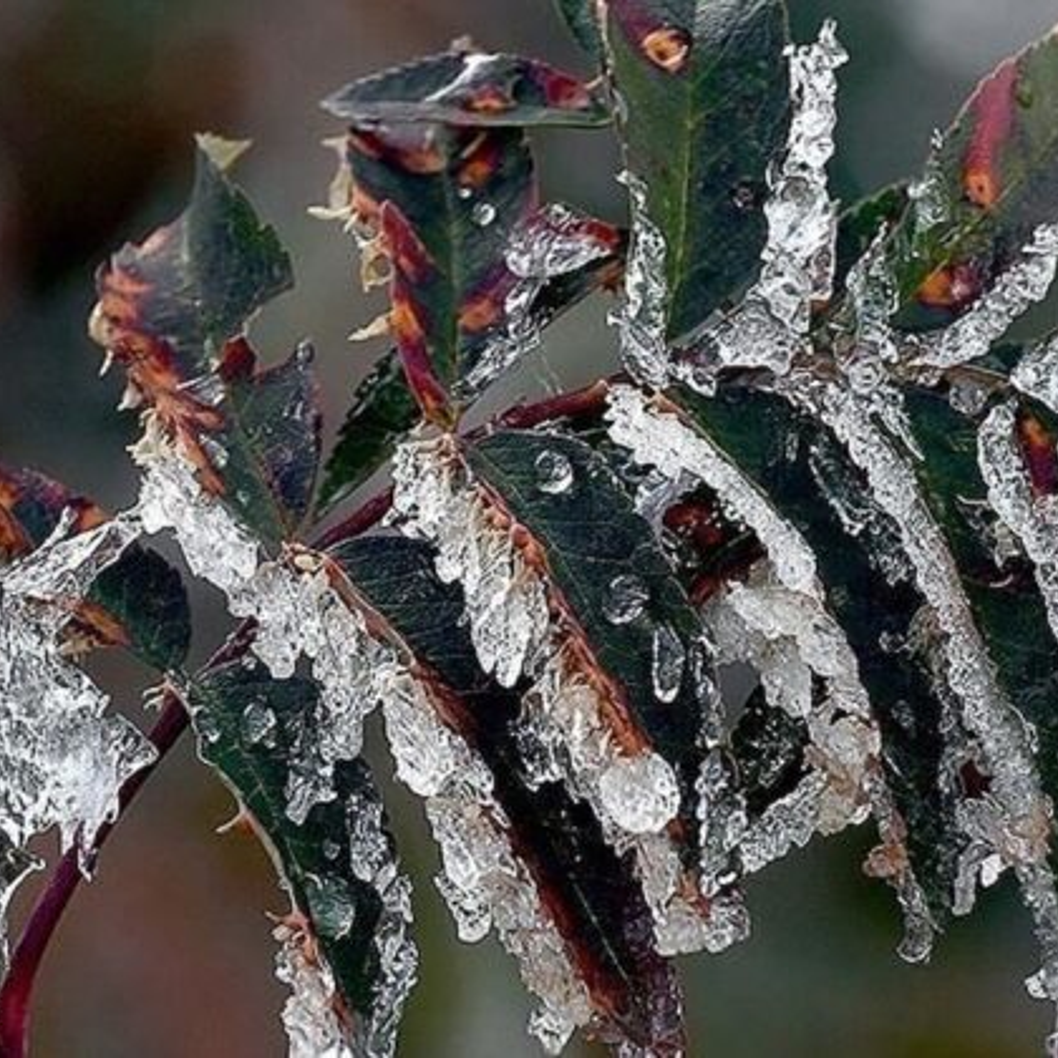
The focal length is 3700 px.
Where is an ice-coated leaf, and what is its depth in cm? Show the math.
Pixel: (867, 628)
Edges: (772, 396), (948, 915)
Size in the image = √((948 - 772)² + (915 - 396)²) = 548 px
Physical size ≈ 3.9 cm
Distance from the camera = focal length · physical size / size in the image = 3700 · 3.9 / 548 = 26.3 cm
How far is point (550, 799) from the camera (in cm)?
25.9
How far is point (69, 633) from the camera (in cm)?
27.3
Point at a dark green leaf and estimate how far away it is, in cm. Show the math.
Pixel: (527, 809)
Edges: (371, 537), (673, 1041)
Size in the image = √((673 - 371)² + (1041 - 537)²) = 588 px
Physical size ≈ 4.1 cm
Distance from the camera = focal length · physical size / size in the image = 3700 · 4.1 / 588 = 25.8 cm
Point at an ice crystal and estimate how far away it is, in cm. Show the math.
Pixel: (792, 222)
Edges: (764, 366), (832, 23)
Size in the image = √((832 - 764)² + (366 - 23)²) = 350 px
Physical size ≈ 2.5 cm
Distance from the camera = focal length · physical size / size in the image = 3700 · 2.5 / 350 = 26.4 cm
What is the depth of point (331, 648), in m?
0.259
